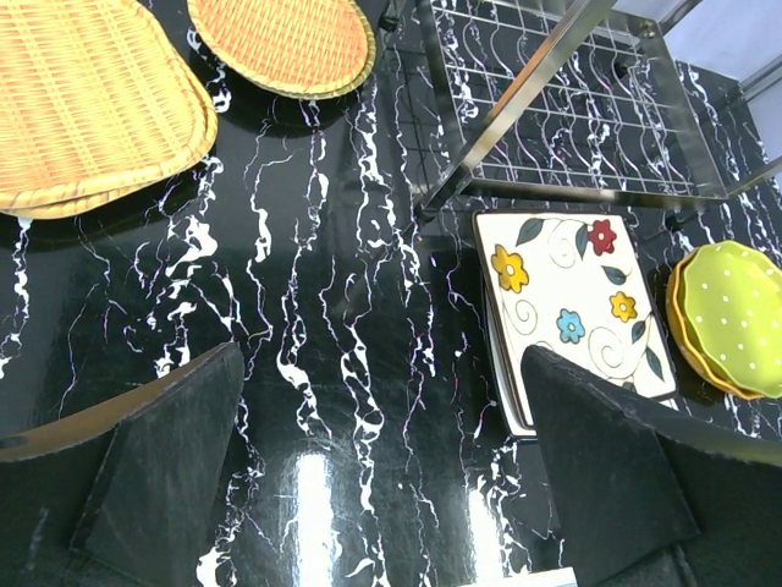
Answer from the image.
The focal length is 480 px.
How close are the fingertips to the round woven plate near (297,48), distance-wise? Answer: approximately 0.443 meters
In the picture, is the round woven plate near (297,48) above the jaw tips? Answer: yes
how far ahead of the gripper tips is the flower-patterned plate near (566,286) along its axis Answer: approximately 0.242 meters
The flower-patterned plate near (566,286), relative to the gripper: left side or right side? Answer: right
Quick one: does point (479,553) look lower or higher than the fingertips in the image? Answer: lower
